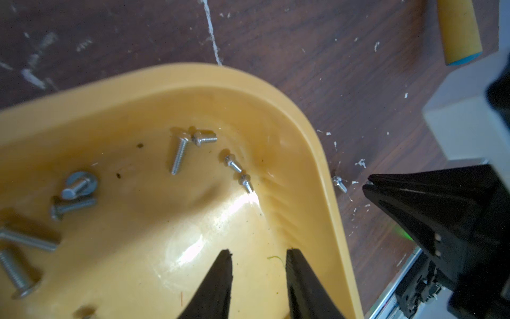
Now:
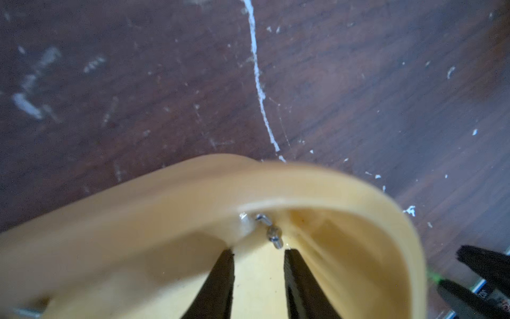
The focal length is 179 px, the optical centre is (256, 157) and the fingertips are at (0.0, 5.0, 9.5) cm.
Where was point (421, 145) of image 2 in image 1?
[362, 107]
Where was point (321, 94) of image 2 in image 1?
[270, 66]
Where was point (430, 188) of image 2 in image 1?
[376, 144]
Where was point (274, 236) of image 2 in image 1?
[244, 180]
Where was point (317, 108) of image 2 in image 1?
[269, 77]
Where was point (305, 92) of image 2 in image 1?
[257, 64]
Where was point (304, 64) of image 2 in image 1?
[253, 42]
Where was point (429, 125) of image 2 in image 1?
[366, 90]
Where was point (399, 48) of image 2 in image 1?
[330, 27]
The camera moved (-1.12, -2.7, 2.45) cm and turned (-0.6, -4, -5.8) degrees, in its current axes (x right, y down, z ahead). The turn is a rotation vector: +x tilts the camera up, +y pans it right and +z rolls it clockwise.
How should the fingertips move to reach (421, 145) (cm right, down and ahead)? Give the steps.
Match in image 1: (362, 107)
Lens distortion: small
Corrected for the turn = (362, 107) rotated by (0.6, 4, 5.8) degrees = (385, 115)
Disparity in x = 385 - 421 = -36 px
Pixels from centre = 385 - 256 = 129 px
Depth = (focal length · move right - pixels from centre · move ahead) / disparity = (179 · (-1.12) - 129 · 2.45) / (-36) = (-200.48 - 316.05) / (-36) = -516.53 / (-36) = 14.3 cm
Right of the camera = (x - centre x) · depth / focal length = (421 - 256) · 14.3 / 179 = 13.2 cm
Down from the camera = (y - centre y) · depth / focal length = (145 - 157) · 14.3 / 179 = -1.0 cm
From the fingertips = (right, down, depth) - fingertips = (13.2, -1.0, 14.3) - (0.0, 5.0, 9.5) = (13.2, -6.0, 4.8) cm
Is that point where the fingertips would close? no
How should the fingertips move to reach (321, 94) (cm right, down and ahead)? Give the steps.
Match in image 1: (270, 66)
Lens distortion: small
Corrected for the turn = (270, 66) rotated by (0.6, 4, 5.8) degrees = (292, 65)
Disparity in x = 292 - 321 = -29 px
Pixels from centre = 292 - 256 = 36 px
Depth = (focal length · move right - pixels from centre · move ahead) / disparity = (179 · (-1.12) - 36 · 2.45) / (-29) = (-200.48 - 88.2) / (-29) = -288.68 / (-29) = 10.0 cm
Right of the camera ≈ 3.6 cm
Down from the camera ≈ -3.3 cm
From the fingertips = (right, down, depth) - fingertips = (3.6, -3.3, 10.0) - (0.0, 5.0, 9.5) = (3.6, -8.3, 0.5) cm
Is that point where the fingertips would close? no
